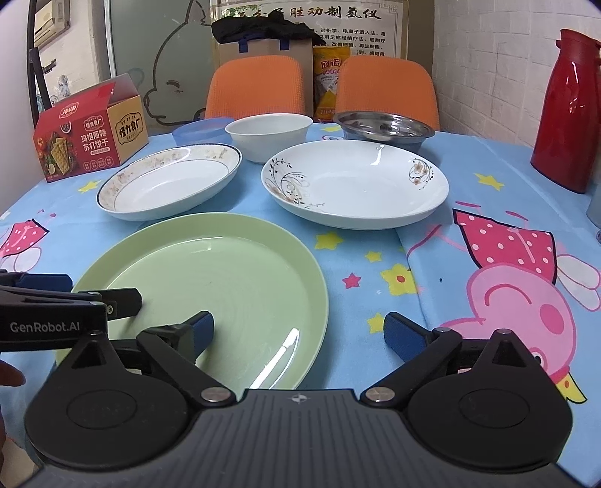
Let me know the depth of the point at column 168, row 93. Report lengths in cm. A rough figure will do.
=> 130 cm.
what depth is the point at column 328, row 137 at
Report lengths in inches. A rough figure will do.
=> 17 in.
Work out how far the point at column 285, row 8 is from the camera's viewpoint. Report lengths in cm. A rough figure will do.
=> 97 cm.
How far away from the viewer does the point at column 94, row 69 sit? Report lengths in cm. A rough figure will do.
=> 116 cm.
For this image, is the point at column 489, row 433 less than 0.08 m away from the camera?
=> Yes.
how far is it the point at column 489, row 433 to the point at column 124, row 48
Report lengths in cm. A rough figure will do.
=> 192 cm.
